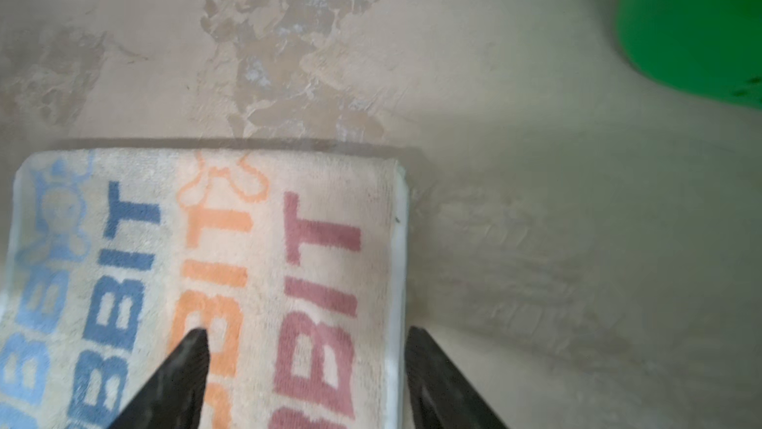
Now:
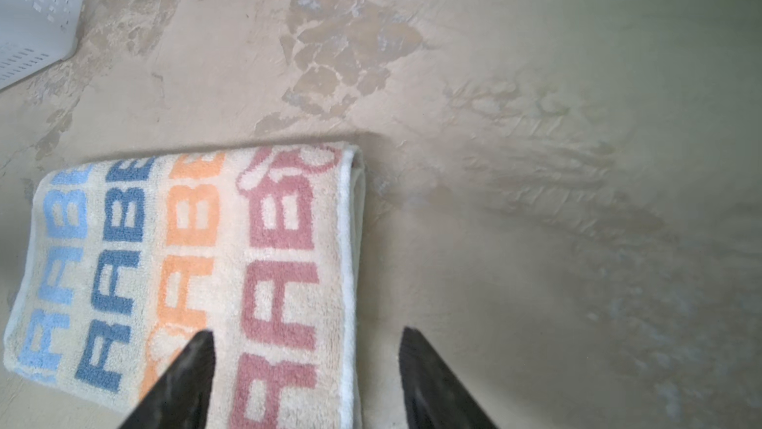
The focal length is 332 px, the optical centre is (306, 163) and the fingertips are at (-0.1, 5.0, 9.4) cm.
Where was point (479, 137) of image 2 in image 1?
[450, 246]
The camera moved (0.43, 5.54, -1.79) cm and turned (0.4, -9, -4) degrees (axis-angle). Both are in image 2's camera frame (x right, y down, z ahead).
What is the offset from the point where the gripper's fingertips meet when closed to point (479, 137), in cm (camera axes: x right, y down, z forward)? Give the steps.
Same point in image 1: (450, 246)
Lens distortion: small
With the camera's turn undone = (450, 246) rotated by (-0.4, 9, 4) degrees = (510, 268)
Parallax in y = 268 - 137 = 131 px
Pixels from centre = 268 - 163 = 105 px
Depth = (focal length × move down - pixels from centre × move ahead) / parallax = (332 × 5.54 - 105 × (-1.79)) / 131 = (1839.28 - (-187.95)) / 131 = 2027.23 / 131 = 15.5 cm
Right of the camera = (x - centre x) × depth / focal length = (479 - 306) × 15.5 / 332 = 8.1 cm
Down from the camera = (y - centre y) × depth / focal length = (137 - 163) × 15.5 / 332 = -1.2 cm
From the fingertips = (right, down, depth) - fingertips = (8.1, -1.2, 15.5) - (-0.1, 5.0, 9.4) = (8.2, -6.2, 6.1) cm
Is that point where the fingertips would close? no
